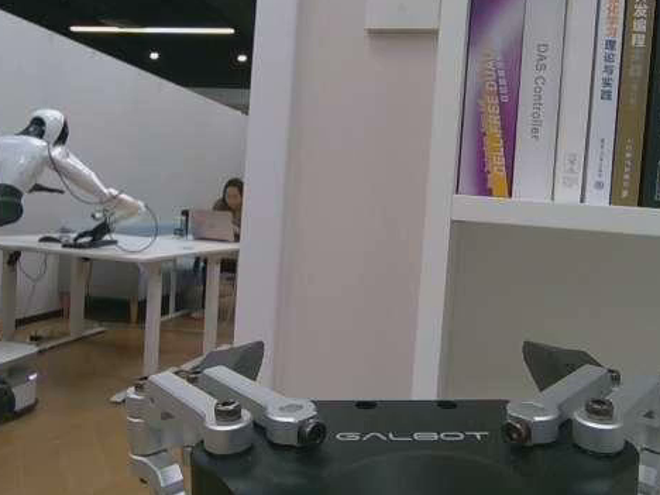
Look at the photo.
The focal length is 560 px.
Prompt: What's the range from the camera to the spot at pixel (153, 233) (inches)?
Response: Approximately 151.2in.

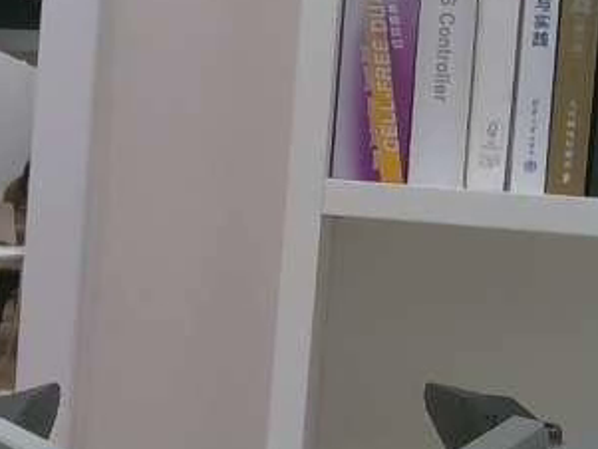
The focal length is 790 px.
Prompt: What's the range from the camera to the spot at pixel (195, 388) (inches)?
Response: Approximately 25.8in.

